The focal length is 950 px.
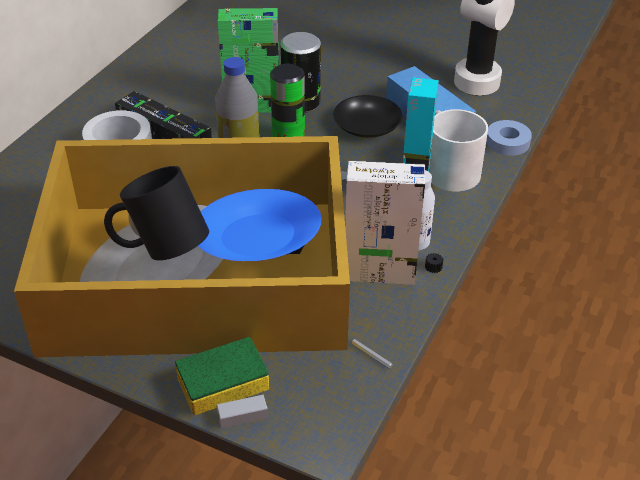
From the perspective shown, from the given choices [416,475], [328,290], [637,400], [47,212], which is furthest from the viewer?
[637,400]

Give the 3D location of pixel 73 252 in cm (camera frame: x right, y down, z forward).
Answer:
(-35.0, 1.8, 135.1)

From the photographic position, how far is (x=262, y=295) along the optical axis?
115.0 centimetres

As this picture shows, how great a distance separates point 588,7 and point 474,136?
58.8cm

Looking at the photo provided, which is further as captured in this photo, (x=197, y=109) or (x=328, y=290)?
(x=197, y=109)

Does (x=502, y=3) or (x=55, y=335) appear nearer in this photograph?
(x=55, y=335)

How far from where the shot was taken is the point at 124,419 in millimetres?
2166

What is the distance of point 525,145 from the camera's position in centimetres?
152.6

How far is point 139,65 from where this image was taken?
5.648ft

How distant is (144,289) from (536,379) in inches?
53.70

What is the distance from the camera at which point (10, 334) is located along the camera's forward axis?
1240mm

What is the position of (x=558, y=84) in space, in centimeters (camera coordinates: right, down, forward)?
(42.2, -27.5, 168.3)

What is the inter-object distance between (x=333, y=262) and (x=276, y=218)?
9.9 cm

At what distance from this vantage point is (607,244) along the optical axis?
8.567 ft

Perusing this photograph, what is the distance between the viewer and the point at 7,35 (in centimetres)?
146.0

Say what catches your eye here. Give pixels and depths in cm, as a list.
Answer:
- gear [434, 263]: 131.9 cm
- sponge [222, 375]: 114.7 cm

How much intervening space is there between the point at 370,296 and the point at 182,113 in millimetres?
525

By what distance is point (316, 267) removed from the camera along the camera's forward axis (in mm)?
1332
